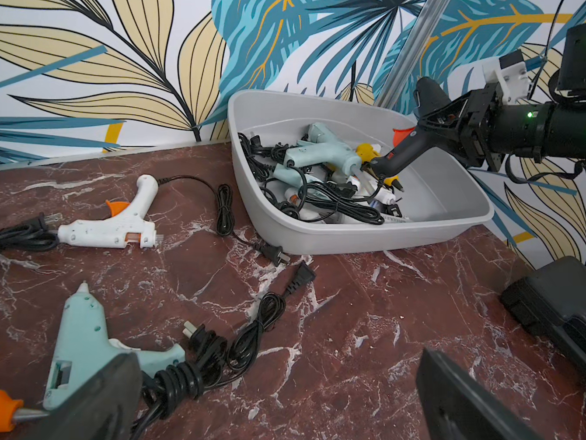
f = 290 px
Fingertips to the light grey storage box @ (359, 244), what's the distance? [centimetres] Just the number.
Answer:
36.7
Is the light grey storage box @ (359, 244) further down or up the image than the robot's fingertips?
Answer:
up
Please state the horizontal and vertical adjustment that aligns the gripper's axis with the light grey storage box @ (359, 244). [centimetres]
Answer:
12.1 to the right / 17.2 down
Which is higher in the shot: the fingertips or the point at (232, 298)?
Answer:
the point at (232, 298)
